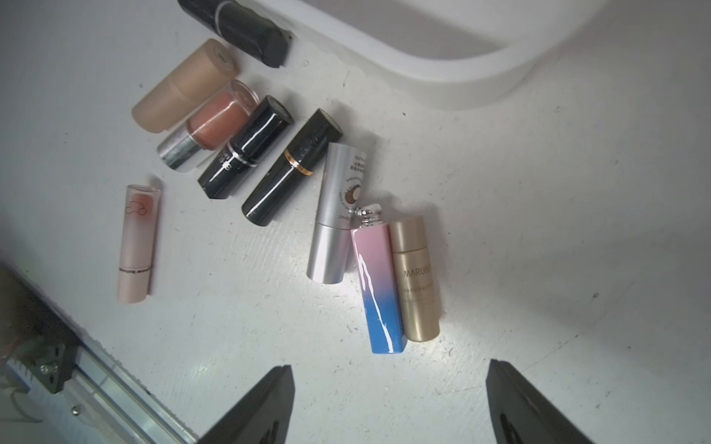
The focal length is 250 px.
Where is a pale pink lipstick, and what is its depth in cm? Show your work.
Pixel: (138, 244)
Edge pixels: (132, 303), (145, 186)
Size in pixels = sqrt((145 - 132)^2 + (303 - 186)^2) = 118 px
Physical size: about 9.2 cm
Distance = focal length * physical size / size in pixels = 250 * 9.2 / 118 = 19.5 cm
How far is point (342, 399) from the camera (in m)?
0.18
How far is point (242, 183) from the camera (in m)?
0.18
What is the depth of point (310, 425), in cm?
18.5
